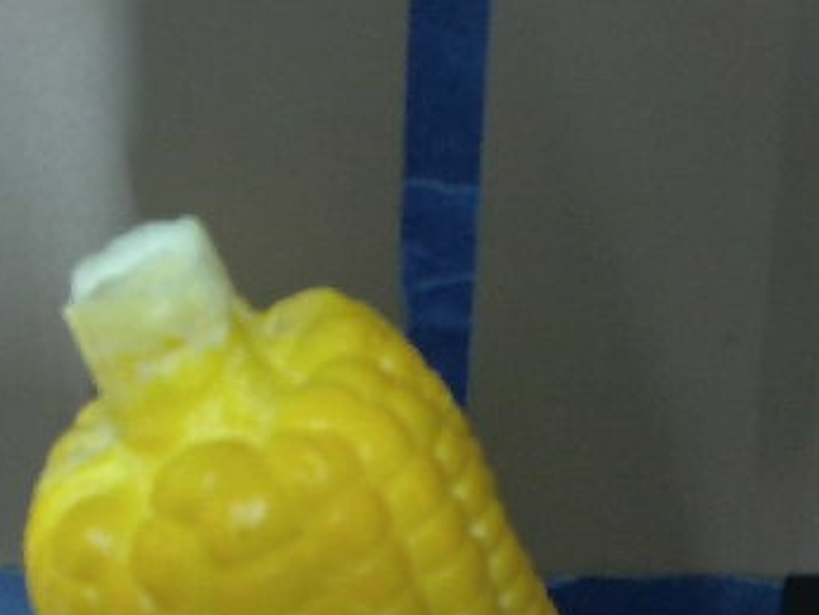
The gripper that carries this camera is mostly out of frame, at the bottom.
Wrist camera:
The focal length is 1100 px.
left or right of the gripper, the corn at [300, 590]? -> Left
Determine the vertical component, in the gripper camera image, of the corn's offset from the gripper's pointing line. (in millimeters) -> 29 mm up
